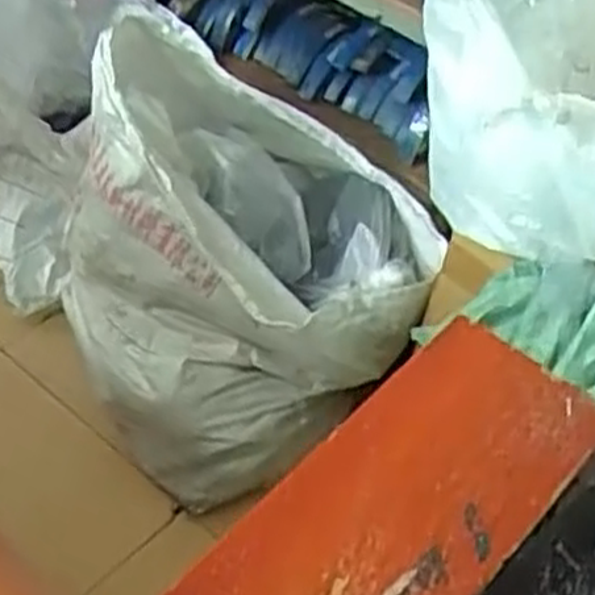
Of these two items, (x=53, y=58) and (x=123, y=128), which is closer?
(x=123, y=128)

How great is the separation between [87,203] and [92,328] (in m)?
0.22

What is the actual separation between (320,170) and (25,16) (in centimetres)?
50.2

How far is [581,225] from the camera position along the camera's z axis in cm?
114.1

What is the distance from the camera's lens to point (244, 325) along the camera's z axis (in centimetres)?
142.8

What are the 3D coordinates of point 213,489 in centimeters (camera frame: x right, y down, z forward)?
(-13.6, 31.1, 153.7)

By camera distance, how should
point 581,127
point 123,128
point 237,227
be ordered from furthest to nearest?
point 237,227
point 123,128
point 581,127

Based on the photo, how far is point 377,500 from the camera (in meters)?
0.48

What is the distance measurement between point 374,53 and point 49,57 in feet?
1.96

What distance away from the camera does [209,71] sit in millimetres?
1409

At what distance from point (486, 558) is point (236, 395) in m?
1.04

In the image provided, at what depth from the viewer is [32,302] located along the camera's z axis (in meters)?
1.72

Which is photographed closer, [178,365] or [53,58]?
[178,365]

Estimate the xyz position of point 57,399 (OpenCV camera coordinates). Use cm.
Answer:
(-42.5, 18.1, 167.5)

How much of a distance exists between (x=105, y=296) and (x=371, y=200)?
0.45m

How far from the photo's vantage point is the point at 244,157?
4.631 feet

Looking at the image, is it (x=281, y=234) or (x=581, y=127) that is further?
(x=281, y=234)

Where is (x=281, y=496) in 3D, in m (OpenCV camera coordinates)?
(-0.008, 0.102, 0.482)

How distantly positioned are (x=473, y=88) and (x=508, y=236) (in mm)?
261

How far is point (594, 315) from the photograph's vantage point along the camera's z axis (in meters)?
1.23

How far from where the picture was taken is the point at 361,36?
1.52m

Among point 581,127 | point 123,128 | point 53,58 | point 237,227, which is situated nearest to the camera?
point 581,127

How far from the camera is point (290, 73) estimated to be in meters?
1.58
